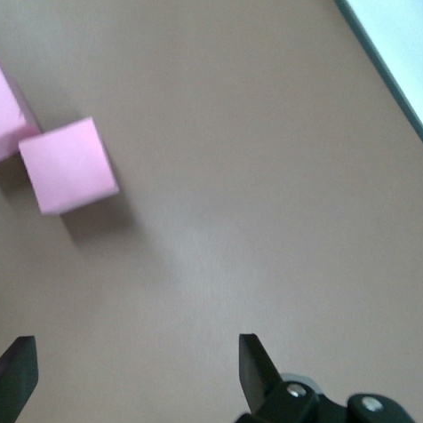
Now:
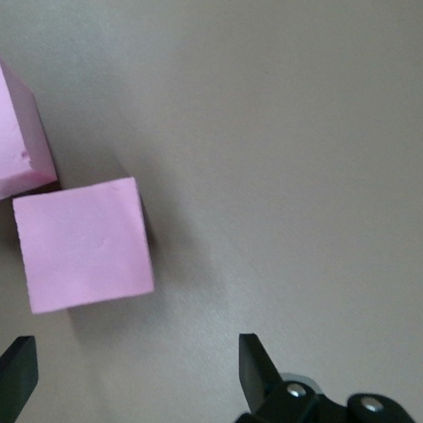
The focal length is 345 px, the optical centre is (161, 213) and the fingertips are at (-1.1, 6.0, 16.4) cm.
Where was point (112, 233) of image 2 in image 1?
[83, 154]
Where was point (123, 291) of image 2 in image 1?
[96, 190]
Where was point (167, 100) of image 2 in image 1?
[110, 71]
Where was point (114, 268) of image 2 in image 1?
[88, 176]
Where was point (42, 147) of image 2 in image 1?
[29, 113]
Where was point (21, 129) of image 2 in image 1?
[15, 98]
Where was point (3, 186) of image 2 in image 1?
[9, 139]
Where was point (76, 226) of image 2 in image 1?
[60, 153]
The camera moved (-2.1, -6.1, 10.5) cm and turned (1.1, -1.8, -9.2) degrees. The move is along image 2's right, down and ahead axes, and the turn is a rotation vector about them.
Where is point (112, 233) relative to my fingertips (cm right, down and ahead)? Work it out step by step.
In image 1: (83, 154)
Lens distortion: small
Without the rotation = (83, 154) rotated by (-1.1, 1.8, 9.2) degrees = (104, 150)
Shift in y = 150 − 233 = -83 px
Pixels from centre = 150 − 213 = -63 px
Depth = (focal length × move down − pixels from centre × move ahead) / shift = (345 × (-6.1) − (-63) × 10.5) / (-83) = (-2104.5 − (-661.5)) / (-83) = -1443 / (-83) = 17.4 cm
Right of the camera = (x − centre x) × depth / focal length = (112 − 161) × 17.4 / 345 = -2.5 cm
Down from the camera = (y − centre y) × depth / focal length = (233 − 213) × 17.4 / 345 = 1.0 cm
From the fingertips = (right, down, depth) − fingertips = (-2.5, 1.0, 17.4) − (-1.1, 6.0, 16.4) = (-1.4, -5.0, 1.0) cm
Would closing now pinch that exact spot? no
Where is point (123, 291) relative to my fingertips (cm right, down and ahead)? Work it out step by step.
In image 1: (96, 190)
Lens distortion: small
Without the rotation = (96, 190) rotated by (-1.1, 1.8, 9.2) degrees = (111, 188)
Shift in y = 188 − 291 = -103 px
Pixels from centre = 188 − 213 = -25 px
Depth = (focal length × move down − pixels from centre × move ahead) / shift = (345 × (-6.1) − (-25) × 10.5) / (-103) = (-2104.5 − (-262.5)) / (-103) = -1842 / (-103) = 17.9 cm
Right of the camera = (x − centre x) × depth / focal length = (123 − 161) × 17.9 / 345 = -2.0 cm
Down from the camera = (y − centre y) × depth / focal length = (291 − 213) × 17.9 / 345 = 4.0 cm
From the fingertips = (right, down, depth) − fingertips = (-2.0, 4.0, 17.9) − (-1.1, 6.0, 16.4) = (-0.9, -2.0, 1.5) cm
Would closing now pinch that exact spot? no
